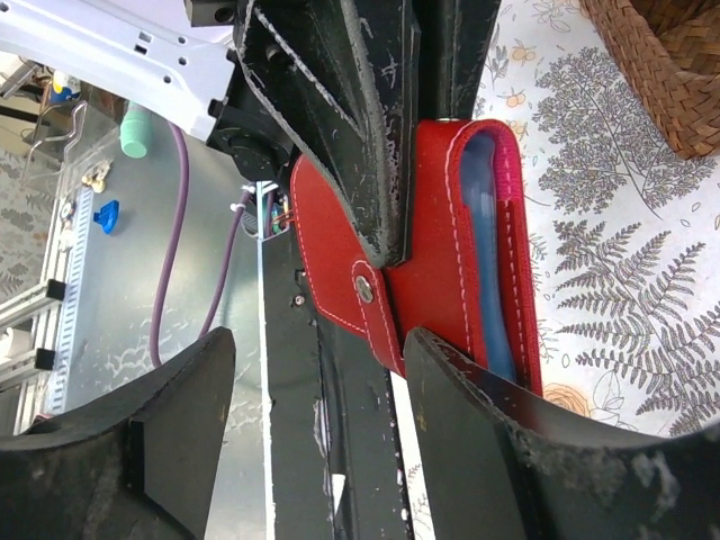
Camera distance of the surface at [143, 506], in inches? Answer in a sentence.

The distance between the lens and the surface at [143, 506] is 2.8 in.

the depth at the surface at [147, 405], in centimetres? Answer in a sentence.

From where the picture was taken, the surface at [147, 405] is about 8.1 cm away.

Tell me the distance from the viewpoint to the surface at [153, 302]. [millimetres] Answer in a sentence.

In camera coordinates, the surface at [153, 302] has a depth of 575 mm.

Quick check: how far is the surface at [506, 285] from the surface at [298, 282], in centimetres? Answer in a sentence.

Going straight from the surface at [506, 285] to the surface at [298, 282] covers 36.3 cm.

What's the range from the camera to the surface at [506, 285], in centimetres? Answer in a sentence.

In camera coordinates, the surface at [506, 285] has a depth of 11.7 cm.

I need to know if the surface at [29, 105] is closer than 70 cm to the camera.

No

